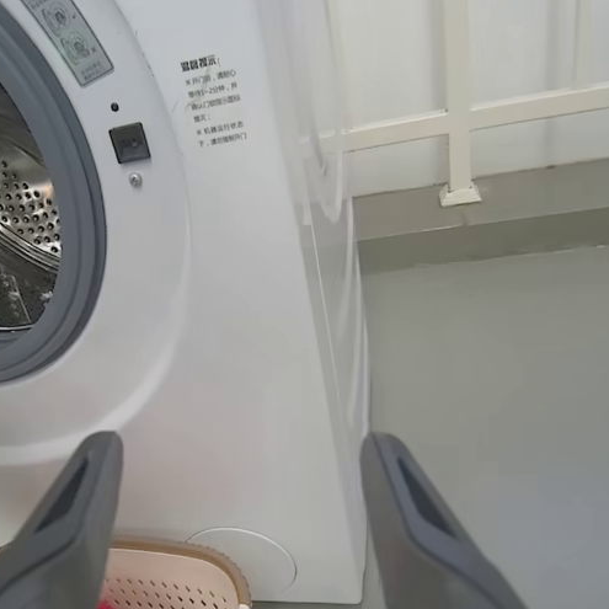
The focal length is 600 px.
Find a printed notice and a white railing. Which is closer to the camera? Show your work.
Printed notice: at (214, 105), depth ≈ 32.1 cm
White railing: at (559, 99), depth ≈ 97.3 cm
Comparison: 32.1 < 97.3
Answer: printed notice
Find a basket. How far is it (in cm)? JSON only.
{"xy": [176, 591], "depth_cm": 50.5}
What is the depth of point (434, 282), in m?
1.070
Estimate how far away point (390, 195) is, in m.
1.159
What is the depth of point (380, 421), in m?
0.778
